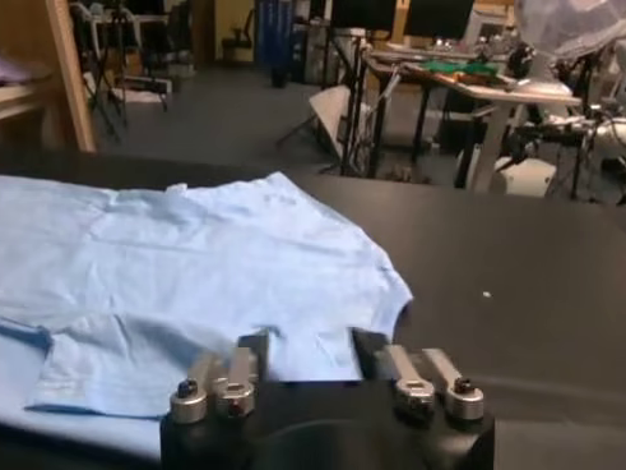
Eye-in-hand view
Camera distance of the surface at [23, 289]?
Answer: 313 mm
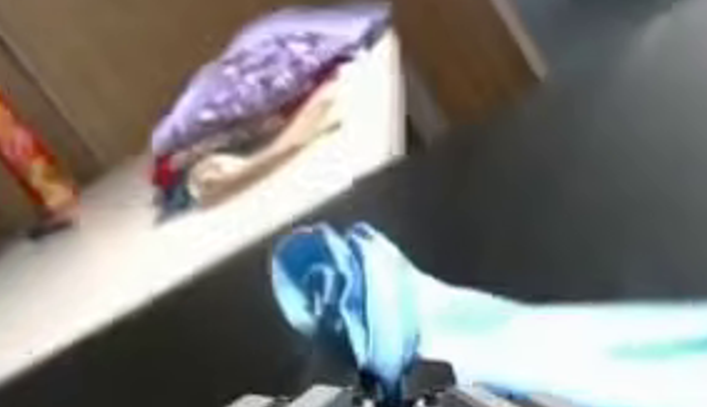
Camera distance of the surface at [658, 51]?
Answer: 495 mm
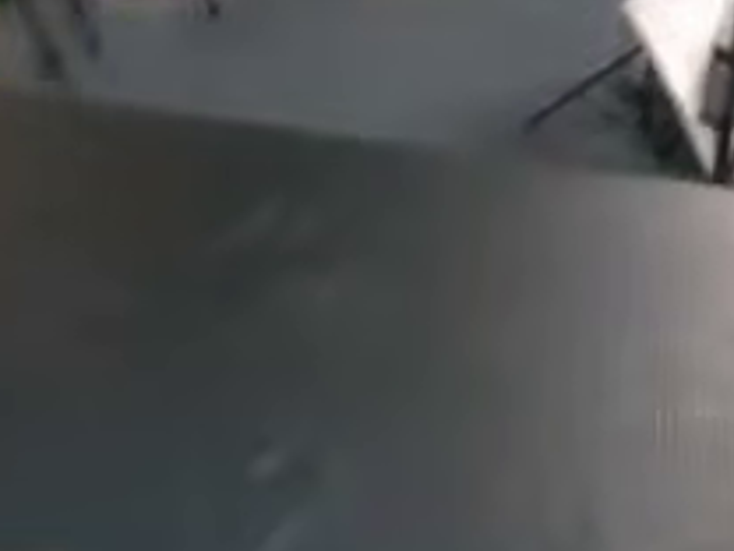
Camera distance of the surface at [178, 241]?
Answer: 415 mm
